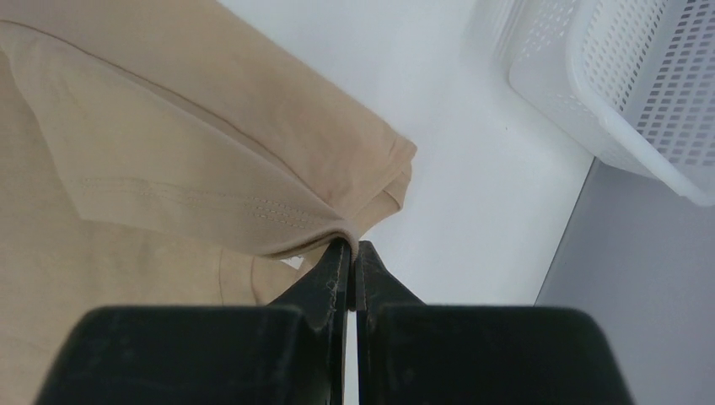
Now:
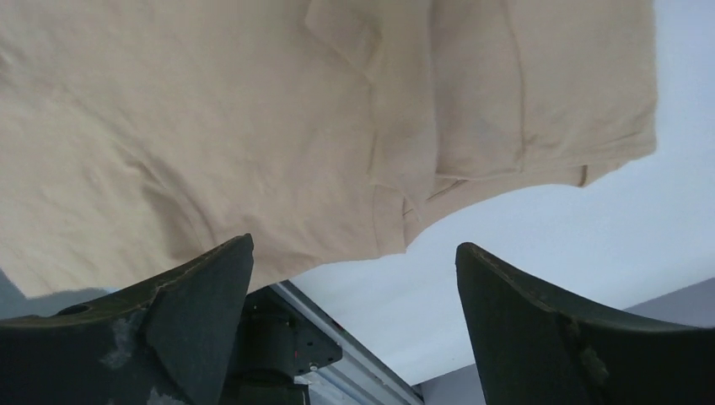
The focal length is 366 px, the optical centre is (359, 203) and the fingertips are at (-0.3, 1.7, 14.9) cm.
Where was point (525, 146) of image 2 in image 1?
[329, 203]
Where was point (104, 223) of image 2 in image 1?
out of view
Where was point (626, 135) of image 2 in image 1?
[391, 147]
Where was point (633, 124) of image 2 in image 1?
[387, 139]
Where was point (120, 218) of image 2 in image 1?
out of view
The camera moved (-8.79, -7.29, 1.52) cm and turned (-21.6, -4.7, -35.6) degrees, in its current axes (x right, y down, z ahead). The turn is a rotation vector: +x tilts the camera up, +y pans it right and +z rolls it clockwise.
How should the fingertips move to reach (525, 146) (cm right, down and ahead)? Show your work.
Same point in image 1: (329, 203)
Lens distortion: small
Corrected for the turn = (329, 203) rotated by (21.6, 4.7, 35.6) degrees = (407, 58)
Disparity in x = 407 - 525 = -118 px
Pixels from centre = 407 - 359 = 48 px
Depth = (focal length * move right - pixels from centre * move ahead) / disparity = (366 * (-8.79) - 48 * 1.52) / (-118) = (-3217.14 - 72.96) / (-118) = -3290.1 / (-118) = 27.9 cm
Right of the camera ~ 12.8 cm
Down from the camera ~ -4.4 cm
From the fingertips = (right, down, depth) - fingertips = (12.8, -4.4, 27.9) - (-0.3, 1.7, 14.9) = (13.1, -6.1, 13.0) cm
If I closed now, would that point be between the fingertips? no
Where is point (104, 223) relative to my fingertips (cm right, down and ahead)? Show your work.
Same point in image 1: out of view, so can't triangulate
Depth by eye ~ 27.3 cm
Right of the camera ~ -19.3 cm
Down from the camera ~ 1.5 cm
From the fingertips = (right, down, depth) - fingertips = (-19.3, 1.5, 27.3) - (-0.3, 1.7, 14.9) = (-19.0, -0.2, 12.4) cm
If I closed now, would that point be between the fingertips? no
